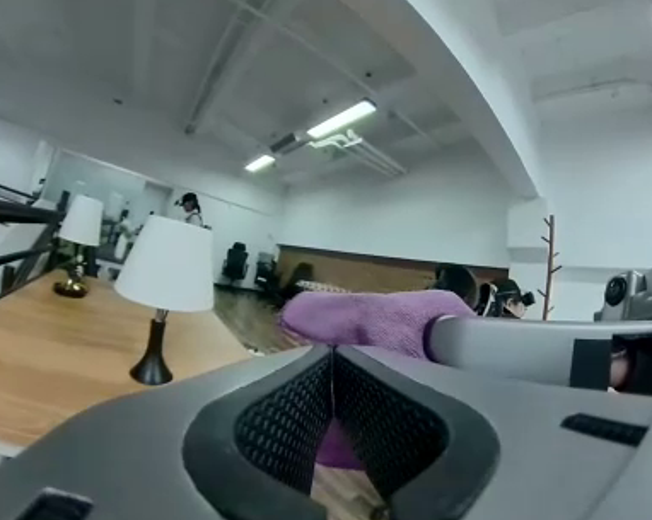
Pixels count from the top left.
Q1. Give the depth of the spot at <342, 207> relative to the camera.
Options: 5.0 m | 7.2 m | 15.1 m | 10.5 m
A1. 5.0 m

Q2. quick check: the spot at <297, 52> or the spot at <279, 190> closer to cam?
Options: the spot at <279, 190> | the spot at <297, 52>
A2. the spot at <297, 52>

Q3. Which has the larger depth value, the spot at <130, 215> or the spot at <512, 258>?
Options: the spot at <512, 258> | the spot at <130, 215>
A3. the spot at <130, 215>

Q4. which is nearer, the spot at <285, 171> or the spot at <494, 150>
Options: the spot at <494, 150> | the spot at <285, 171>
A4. the spot at <494, 150>

